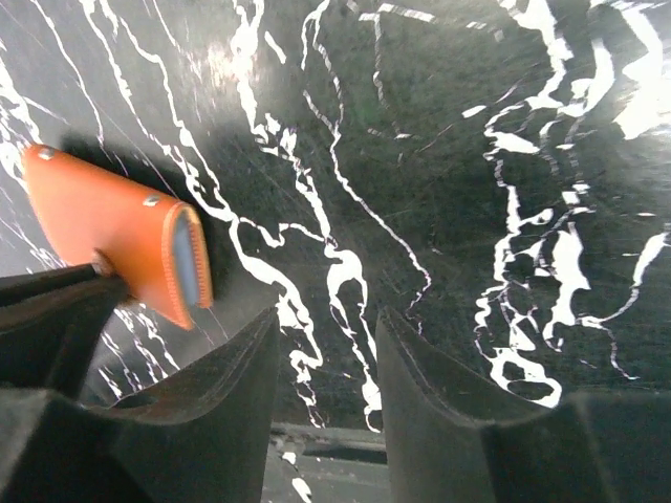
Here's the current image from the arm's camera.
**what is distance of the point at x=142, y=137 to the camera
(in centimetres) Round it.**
Its depth is about 21 centimeters.

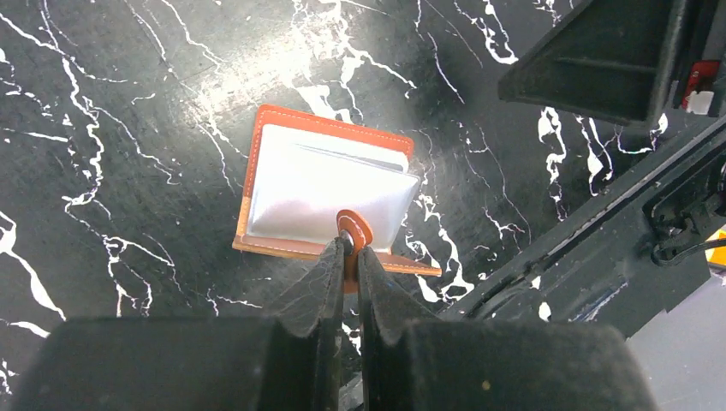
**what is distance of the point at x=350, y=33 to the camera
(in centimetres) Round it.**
Its depth is about 24 centimeters.

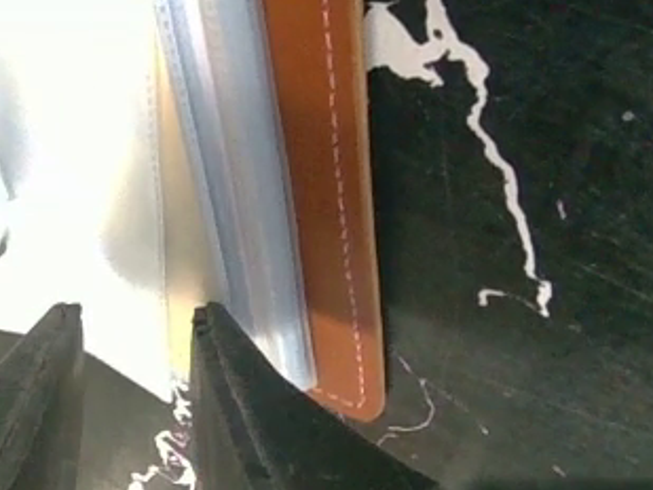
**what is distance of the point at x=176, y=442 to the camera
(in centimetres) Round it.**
Its depth is about 21 centimeters.

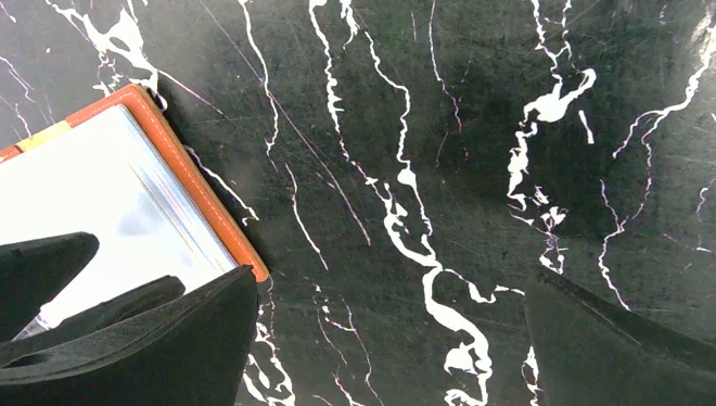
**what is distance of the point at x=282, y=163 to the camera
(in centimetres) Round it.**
Its depth is about 19 centimeters.

